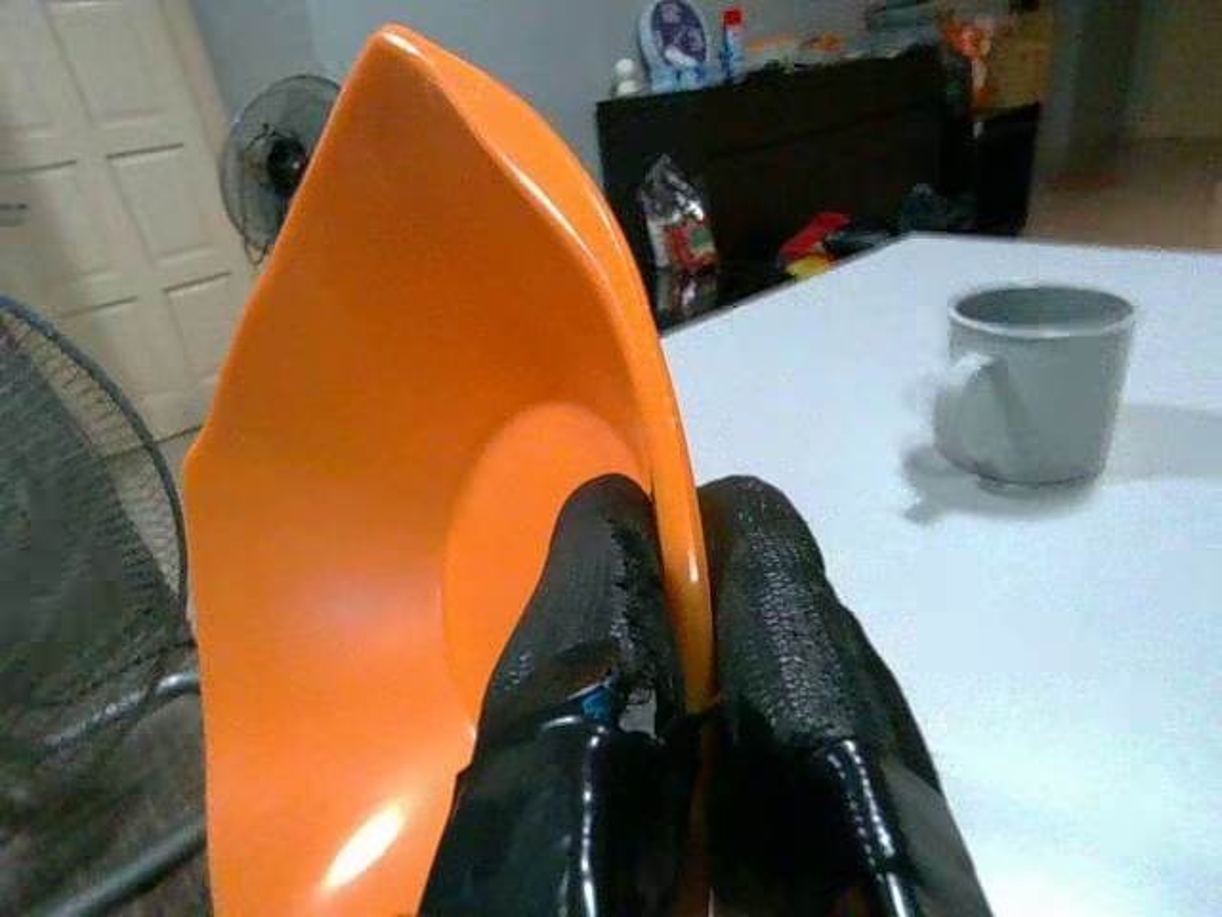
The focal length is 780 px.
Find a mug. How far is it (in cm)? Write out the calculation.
Position in the image: (1030, 381)
Edges: (948, 369), (1120, 397)
Size in pixels = √((1120 - 948)² + (397 - 369)²) = 174 px
Actual size ≈ 7.9 cm
Distance = focal length · actual size / size in pixels = 780 · 7.9 / 174 = 35.4 cm
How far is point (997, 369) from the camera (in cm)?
36.2
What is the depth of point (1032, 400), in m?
0.36
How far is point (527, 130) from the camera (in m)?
0.09
